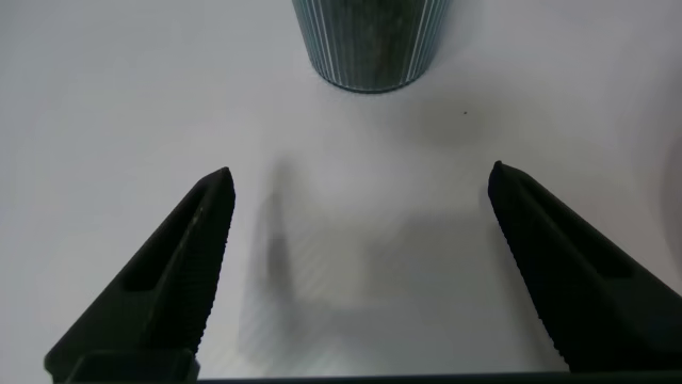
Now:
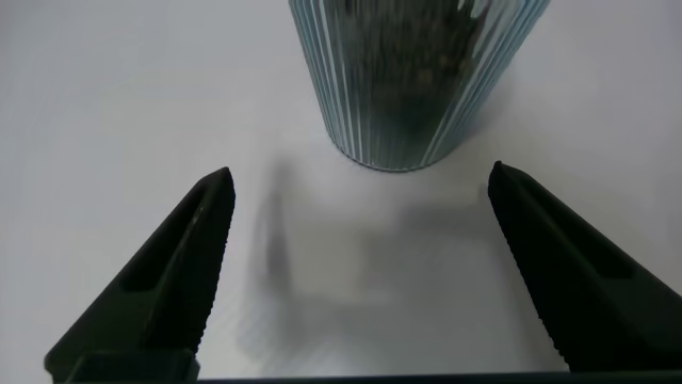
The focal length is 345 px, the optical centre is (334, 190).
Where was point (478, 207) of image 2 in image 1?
[447, 124]
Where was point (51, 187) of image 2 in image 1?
[58, 120]
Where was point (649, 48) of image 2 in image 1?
out of view
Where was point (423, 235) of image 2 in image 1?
[396, 149]
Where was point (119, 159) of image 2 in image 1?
[121, 95]
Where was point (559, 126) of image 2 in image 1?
[523, 55]
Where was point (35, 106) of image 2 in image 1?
[42, 52]
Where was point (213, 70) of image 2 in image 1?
[206, 18]
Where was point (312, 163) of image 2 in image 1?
[297, 93]
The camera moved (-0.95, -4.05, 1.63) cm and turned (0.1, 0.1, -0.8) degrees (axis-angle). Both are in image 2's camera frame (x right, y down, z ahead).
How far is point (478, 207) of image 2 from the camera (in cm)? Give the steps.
In image 1: (447, 124)
Lens distortion: small
Corrected for the turn = (447, 124) rotated by (-0.1, -0.1, 0.8) degrees = (447, 126)
Shift in y = 126 - 207 = -81 px
Pixels from centre = 126 - 190 = -64 px
Depth = (focal length × move down - pixels from centre × move ahead) / shift = (345 × (-4.05) - (-64) × 1.63) / (-81) = (-1397.25 - (-104.32)) / (-81) = -1292.93 / (-81) = 16.0 cm
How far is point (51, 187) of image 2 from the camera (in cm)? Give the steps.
In image 1: (58, 120)
Lens distortion: small
Corrected for the turn = (58, 120) rotated by (-0.1, -0.1, 0.8) degrees = (58, 117)
Shift in y = 117 - 187 = -70 px
Pixels from centre = 117 - 190 = -73 px
Depth = (focal length × move down - pixels from centre × move ahead) / shift = (345 × (-4.05) - (-73) × 1.63) / (-70) = (-1397.25 - (-118.99)) / (-70) = -1278.26 / (-70) = 18.3 cm
